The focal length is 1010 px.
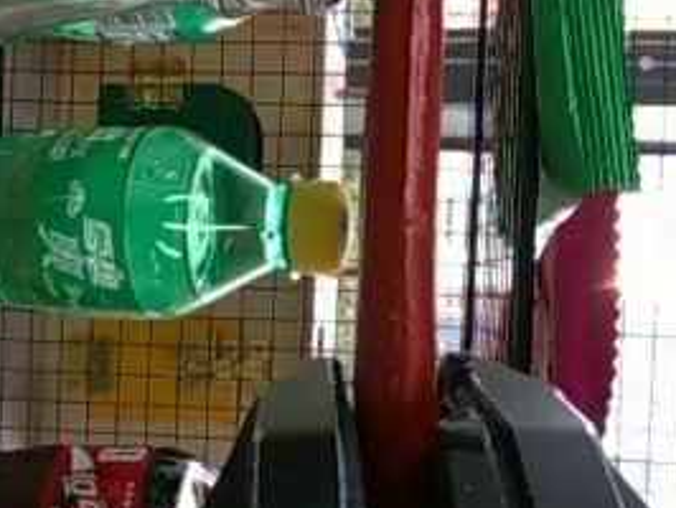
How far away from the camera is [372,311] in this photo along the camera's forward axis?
84 millimetres

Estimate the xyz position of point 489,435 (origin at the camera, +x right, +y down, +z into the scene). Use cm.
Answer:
(1.2, 1.5, 8.1)

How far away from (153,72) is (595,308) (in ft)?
1.037

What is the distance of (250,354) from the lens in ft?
1.517

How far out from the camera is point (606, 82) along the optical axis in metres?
0.182

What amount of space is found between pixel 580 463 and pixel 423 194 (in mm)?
26

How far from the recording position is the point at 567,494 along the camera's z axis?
0.229ft

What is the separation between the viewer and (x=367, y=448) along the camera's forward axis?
80 mm

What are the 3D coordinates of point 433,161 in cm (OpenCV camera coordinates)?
(0.8, -0.8, 8.6)

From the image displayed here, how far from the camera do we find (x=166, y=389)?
0.453 meters

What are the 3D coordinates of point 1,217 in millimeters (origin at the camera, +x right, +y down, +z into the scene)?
(-103, -11, 303)

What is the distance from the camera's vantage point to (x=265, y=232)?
314mm

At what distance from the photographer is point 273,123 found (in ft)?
1.498

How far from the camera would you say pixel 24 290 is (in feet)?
1.024

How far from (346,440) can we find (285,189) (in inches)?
9.52

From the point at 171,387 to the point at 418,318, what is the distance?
15.10 inches
